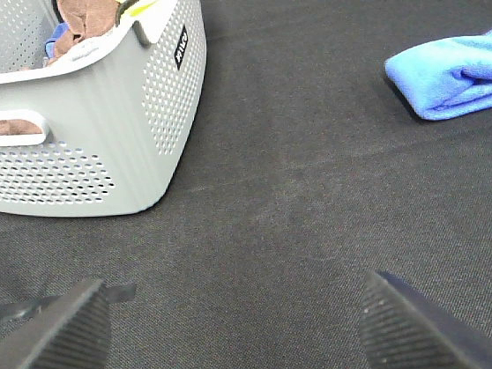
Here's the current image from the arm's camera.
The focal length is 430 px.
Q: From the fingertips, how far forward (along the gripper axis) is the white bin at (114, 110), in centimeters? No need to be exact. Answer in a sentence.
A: Ignoring sideways offset, the white bin at (114, 110) is ahead of the fingertips along the approach axis by 25 cm.
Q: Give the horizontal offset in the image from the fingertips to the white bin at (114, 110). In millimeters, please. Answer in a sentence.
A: Measured sideways from the fingers, the position of the white bin at (114, 110) is 91 mm to the left.
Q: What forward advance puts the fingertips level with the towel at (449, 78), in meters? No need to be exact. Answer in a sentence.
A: The approach-axis offset between the TCP and the towel at (449, 78) is 0.37 m.
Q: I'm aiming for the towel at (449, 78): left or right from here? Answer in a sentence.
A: With respect to the fingers, the towel at (449, 78) is located on the right.
